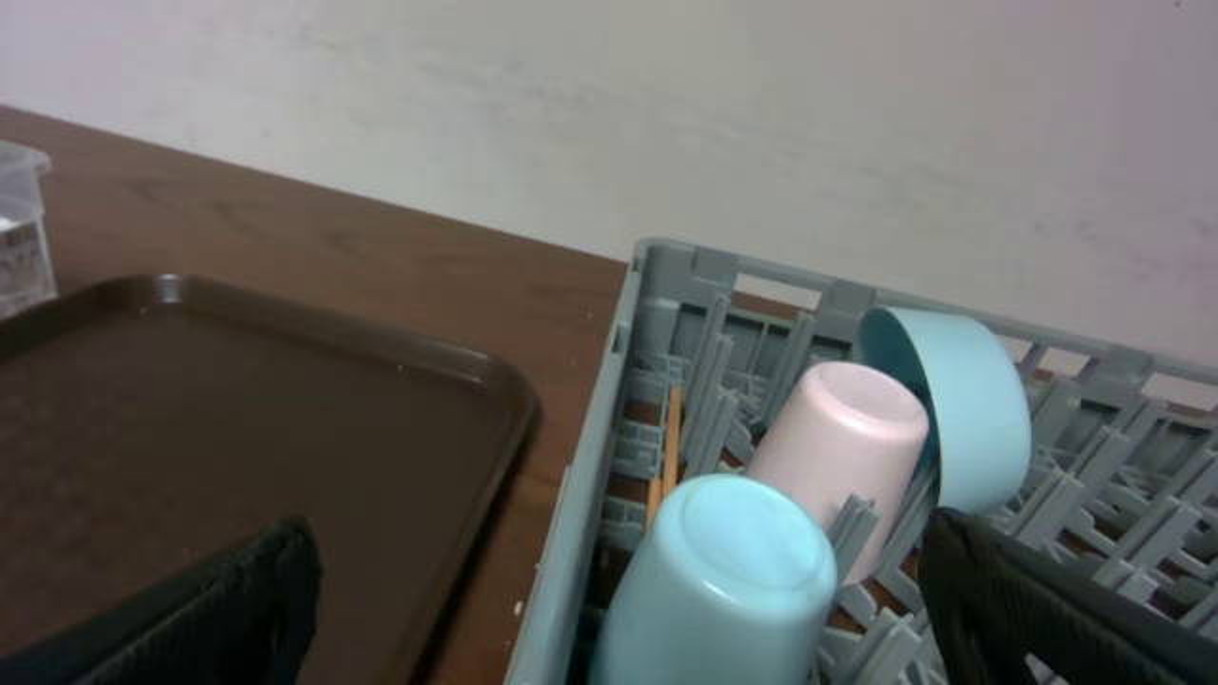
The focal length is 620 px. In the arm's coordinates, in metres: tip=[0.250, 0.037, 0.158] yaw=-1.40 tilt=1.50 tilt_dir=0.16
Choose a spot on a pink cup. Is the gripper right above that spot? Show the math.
Pink cup: at (840, 448)
Going straight down, the gripper lands: below the picture
Gap right in the picture ~ 0.110 m
Gap up in the picture ~ 0.138 m
Picture right, in the arm's axes = (cos(yaw), sin(yaw)) = (cos(-1.40), sin(-1.40)) = (0.170, -0.985)
Picture up, in the arm's axes = (-sin(yaw), cos(yaw)) = (0.985, 0.170)
Move = gap right * picture right + gap up * picture up = 0.110 * (0.170, -0.985) + 0.138 * (0.985, 0.170) = (0.155, -0.085) m
New position = tip + move = (0.250, 0.037) + (0.155, -0.085) = (0.405, -0.048) m
Length of the move = sqrt(0.155**2 + (-0.085)**2) = 0.177 m
Lined up (within 0.02 m)? 0.177 >= 0.02, so no
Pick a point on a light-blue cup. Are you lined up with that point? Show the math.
Light-blue cup: at (720, 606)
Going straight down, the gripper lands: below the picture
Gap right in the picture ~ 0.043 m
Gap up in the picture ~ 0.047 m
Picture right, in the arm's axes = (cos(yaw), sin(yaw)) = (cos(-1.40), sin(-1.40)) = (0.170, -0.985)
Picture up, in the arm's axes = (-sin(yaw), cos(yaw)) = (0.985, 0.170)
Move = gap right * picture right + gap up * picture up = 0.043 * (0.170, -0.985) + 0.047 * (0.985, 0.170) = (0.054, -0.034) m
New position = tip + move = (0.250, 0.037) + (0.054, -0.034) = (0.304, 0.003) m
Length of the move = sqrt(0.054**2 + (-0.034)**2) = 0.064 m
Lined up (within 0.02 m)? 0.064 >= 0.02, so no
